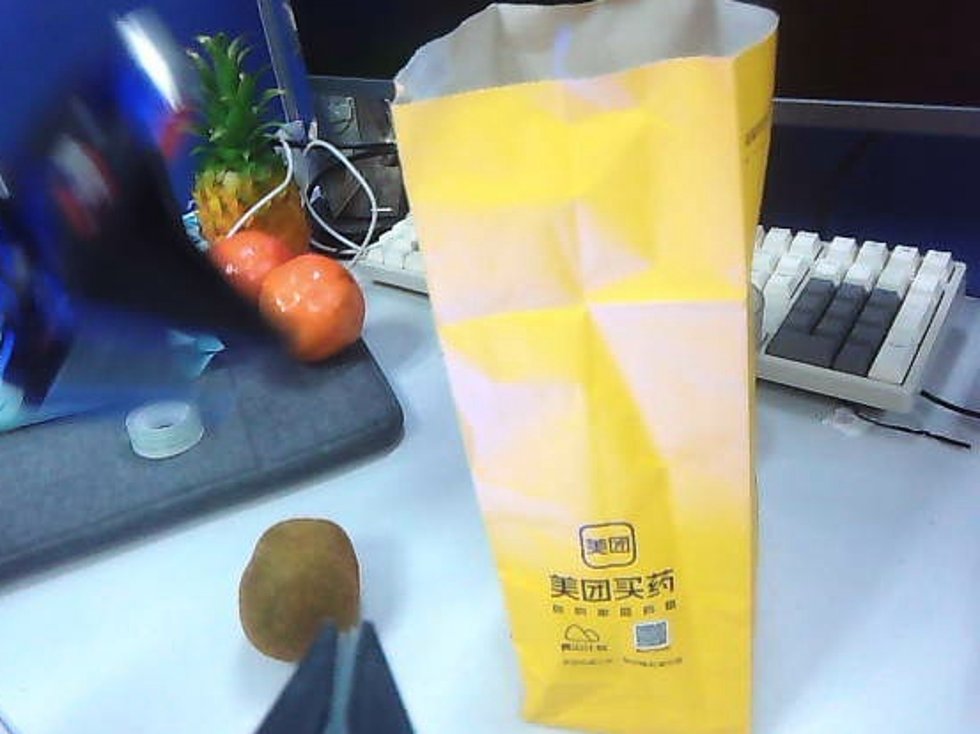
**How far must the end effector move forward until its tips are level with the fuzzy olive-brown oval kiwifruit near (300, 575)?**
Approximately 20.6 centimeters

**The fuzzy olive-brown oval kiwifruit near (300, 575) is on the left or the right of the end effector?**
Left

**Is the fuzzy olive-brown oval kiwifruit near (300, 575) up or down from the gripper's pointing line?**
Down

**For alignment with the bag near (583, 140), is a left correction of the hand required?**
Nope

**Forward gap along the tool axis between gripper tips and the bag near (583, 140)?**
Approximately 15.9 centimeters

